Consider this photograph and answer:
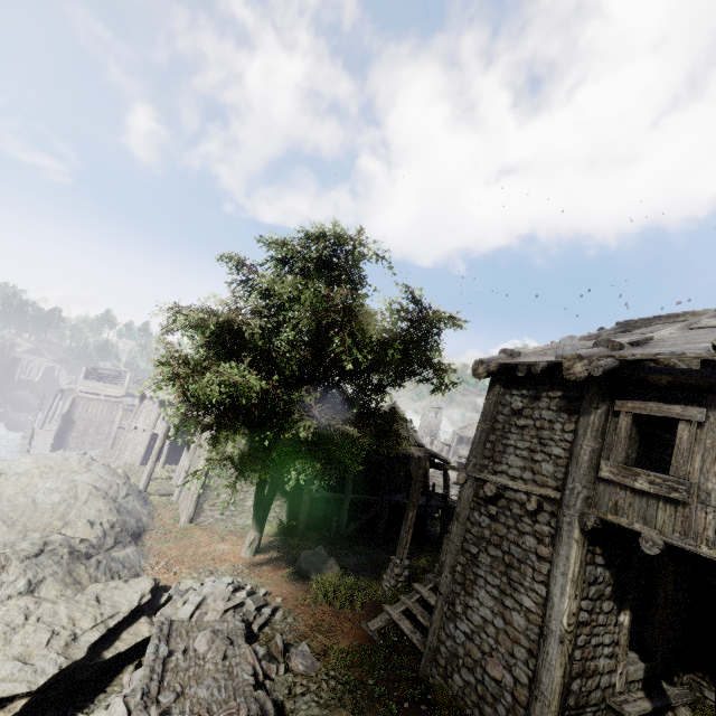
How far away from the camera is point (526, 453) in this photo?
8172mm

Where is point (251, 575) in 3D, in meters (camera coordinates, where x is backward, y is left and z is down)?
(-13.10, 3.91, 7.96)

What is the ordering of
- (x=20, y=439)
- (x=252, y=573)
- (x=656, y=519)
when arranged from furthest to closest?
(x=20, y=439), (x=252, y=573), (x=656, y=519)

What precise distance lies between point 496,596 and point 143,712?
664 cm

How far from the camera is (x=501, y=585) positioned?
754 cm

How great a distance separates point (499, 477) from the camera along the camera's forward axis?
27.9 ft

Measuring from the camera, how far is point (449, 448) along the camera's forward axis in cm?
6619

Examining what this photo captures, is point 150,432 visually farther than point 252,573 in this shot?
Yes

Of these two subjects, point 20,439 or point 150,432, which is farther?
point 20,439

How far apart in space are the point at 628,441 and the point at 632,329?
6.80 metres

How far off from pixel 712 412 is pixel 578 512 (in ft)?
8.99

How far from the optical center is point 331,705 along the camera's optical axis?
729 cm

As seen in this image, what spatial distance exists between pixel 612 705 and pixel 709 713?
281cm

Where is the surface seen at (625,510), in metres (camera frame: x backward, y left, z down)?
(-6.29, -4.71, 2.68)

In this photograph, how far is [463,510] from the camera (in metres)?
8.91

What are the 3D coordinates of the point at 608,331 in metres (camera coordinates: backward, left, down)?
(-11.48, -8.02, -0.84)

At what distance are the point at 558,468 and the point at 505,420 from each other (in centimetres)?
181

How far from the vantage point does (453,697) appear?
749 cm

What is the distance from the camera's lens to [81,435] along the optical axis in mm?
40906

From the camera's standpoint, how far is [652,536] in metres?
5.73

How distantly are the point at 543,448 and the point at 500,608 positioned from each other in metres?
3.41

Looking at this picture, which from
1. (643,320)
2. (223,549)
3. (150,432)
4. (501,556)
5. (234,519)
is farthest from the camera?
(150,432)

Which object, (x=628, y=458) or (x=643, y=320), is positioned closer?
(x=628, y=458)
